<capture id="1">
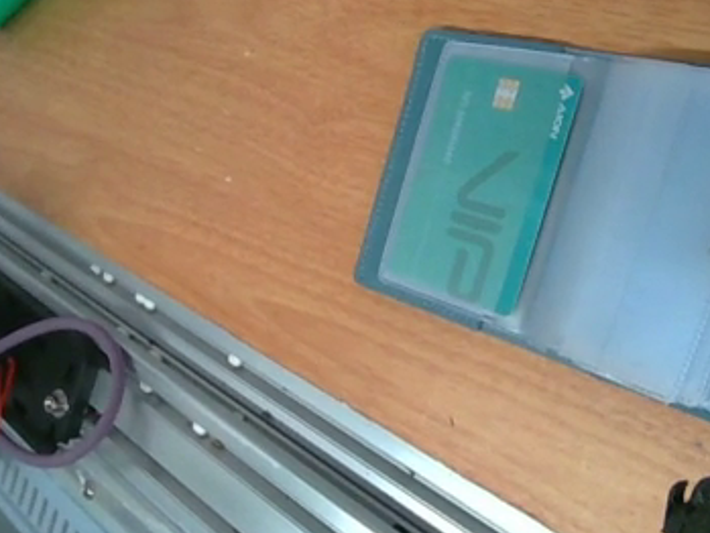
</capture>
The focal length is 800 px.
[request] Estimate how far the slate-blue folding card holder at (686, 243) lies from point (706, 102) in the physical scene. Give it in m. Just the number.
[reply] 0.041
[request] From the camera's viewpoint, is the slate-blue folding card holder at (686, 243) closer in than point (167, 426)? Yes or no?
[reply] Yes
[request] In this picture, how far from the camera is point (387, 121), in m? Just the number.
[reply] 0.324
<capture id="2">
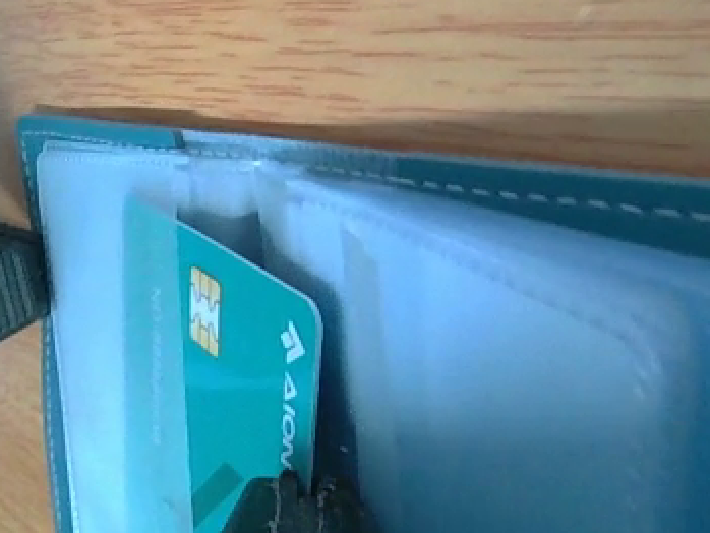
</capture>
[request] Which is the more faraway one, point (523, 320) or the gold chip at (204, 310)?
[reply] gold chip at (204, 310)
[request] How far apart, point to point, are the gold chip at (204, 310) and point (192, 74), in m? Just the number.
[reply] 0.035
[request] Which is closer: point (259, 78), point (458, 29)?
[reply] point (458, 29)
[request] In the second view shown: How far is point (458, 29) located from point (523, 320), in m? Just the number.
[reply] 0.031
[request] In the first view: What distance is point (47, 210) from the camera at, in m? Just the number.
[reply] 0.464
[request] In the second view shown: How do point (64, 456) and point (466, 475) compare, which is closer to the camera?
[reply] point (466, 475)
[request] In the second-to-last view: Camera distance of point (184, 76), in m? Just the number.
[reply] 0.400
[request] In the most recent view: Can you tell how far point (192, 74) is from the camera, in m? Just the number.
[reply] 0.115
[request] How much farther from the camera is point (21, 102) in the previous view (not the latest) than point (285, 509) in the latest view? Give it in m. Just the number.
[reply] 0.406
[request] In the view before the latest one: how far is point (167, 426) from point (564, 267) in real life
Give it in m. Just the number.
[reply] 0.215
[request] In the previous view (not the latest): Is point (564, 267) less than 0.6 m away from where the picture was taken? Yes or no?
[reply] Yes
